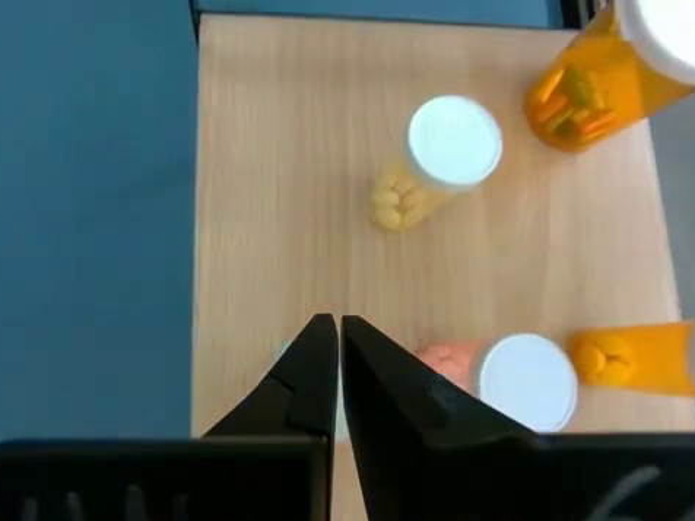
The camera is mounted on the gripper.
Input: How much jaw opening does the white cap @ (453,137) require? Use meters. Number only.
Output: 0.027
